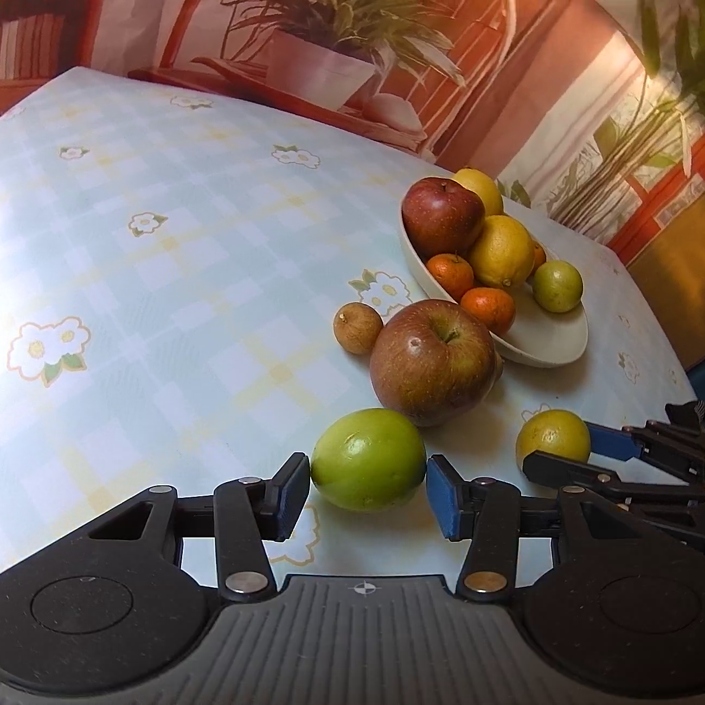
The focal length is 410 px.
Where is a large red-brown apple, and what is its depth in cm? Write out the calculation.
Location: (435, 360)
Endpoints: (383, 328), (481, 400)
Apparent size = sqrt((481 - 383)^2 + (400 - 328)^2) = 122 px
Physical size ≈ 5.8 cm
Distance from the camera = focal length * physical size / apparent size = 410 * 5.8 / 122 = 19.5 cm
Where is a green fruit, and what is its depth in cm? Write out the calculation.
Location: (369, 459)
Endpoints: (368, 409), (368, 511)
Apparent size = 511 - 409 = 102 px
Physical size ≈ 4.0 cm
Distance from the camera = focal length * physical size / apparent size = 410 * 4.0 / 102 = 16.1 cm
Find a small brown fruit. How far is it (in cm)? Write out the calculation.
Location: (357, 326)
Endpoints: (345, 350), (367, 305)
Apparent size = sqrt((367 - 345)^2 + (350 - 305)^2) = 50 px
Physical size ≈ 2.7 cm
Distance from the camera = focal length * physical size / apparent size = 410 * 2.7 / 50 = 22.1 cm
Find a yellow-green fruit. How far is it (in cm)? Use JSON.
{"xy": [556, 431], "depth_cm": 21.1}
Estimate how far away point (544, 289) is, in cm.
32.8
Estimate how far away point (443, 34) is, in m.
0.376
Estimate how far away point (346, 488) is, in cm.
14.8
